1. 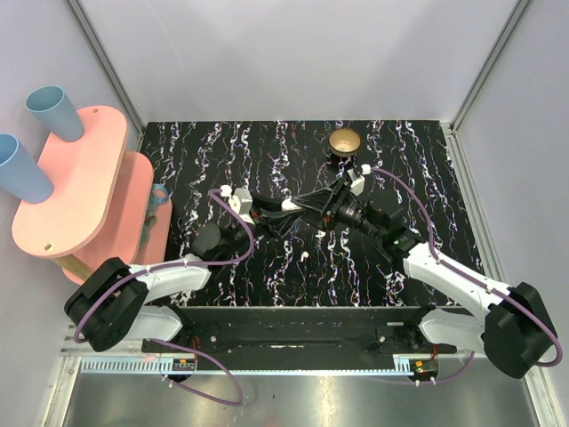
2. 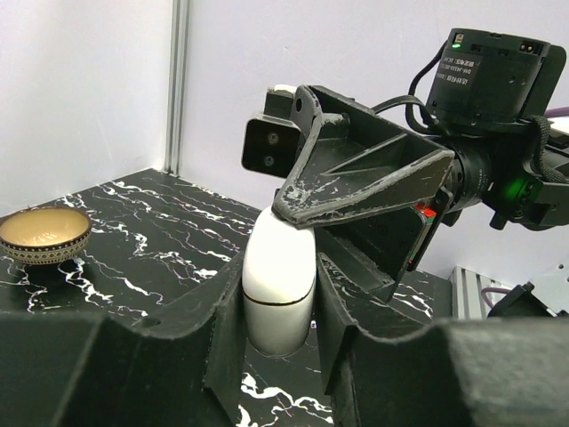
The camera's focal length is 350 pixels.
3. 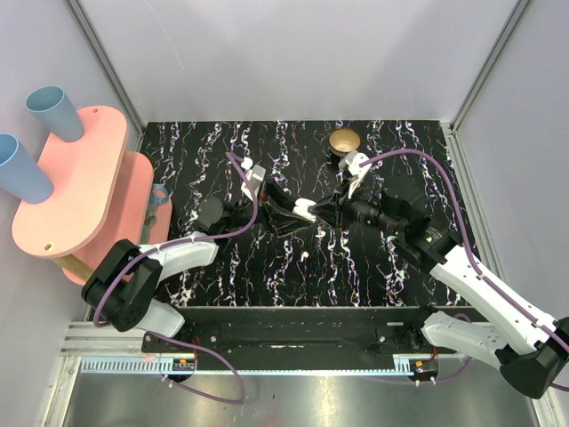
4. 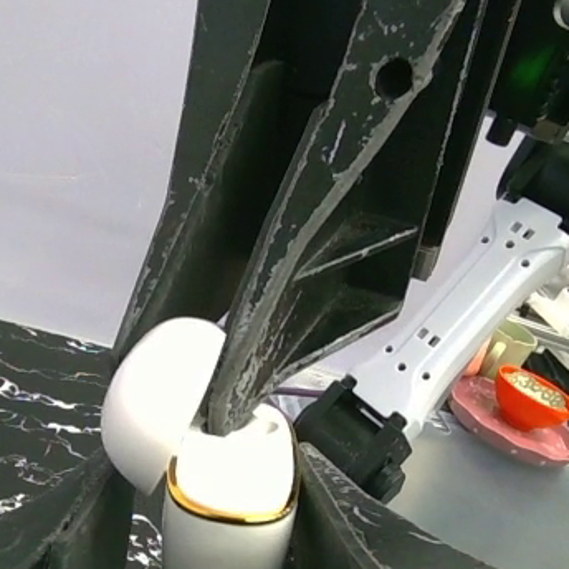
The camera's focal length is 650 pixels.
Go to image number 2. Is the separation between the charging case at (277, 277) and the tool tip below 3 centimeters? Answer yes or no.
No
